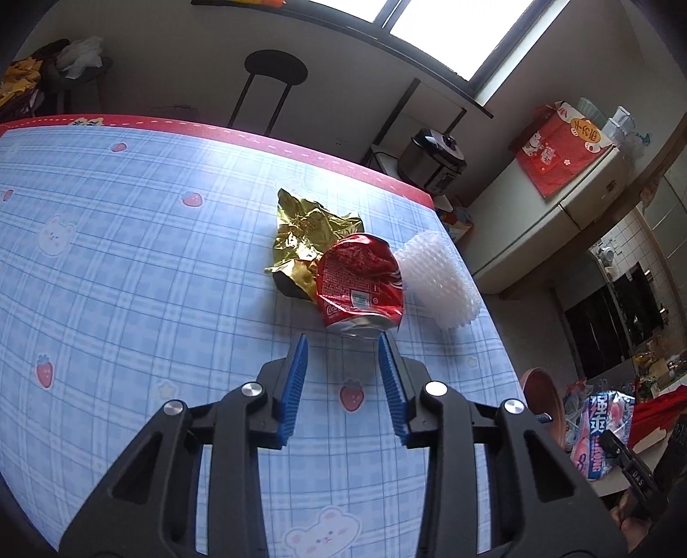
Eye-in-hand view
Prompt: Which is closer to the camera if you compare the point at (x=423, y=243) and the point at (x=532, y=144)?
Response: point at (x=423, y=243)

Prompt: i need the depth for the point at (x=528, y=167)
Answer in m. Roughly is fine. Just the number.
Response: 1.16

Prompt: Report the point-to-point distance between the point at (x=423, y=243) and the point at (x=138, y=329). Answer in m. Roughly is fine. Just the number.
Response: 0.30

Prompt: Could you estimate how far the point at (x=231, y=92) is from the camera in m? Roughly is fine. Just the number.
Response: 0.86

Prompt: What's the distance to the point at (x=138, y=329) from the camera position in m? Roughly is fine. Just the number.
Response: 0.17

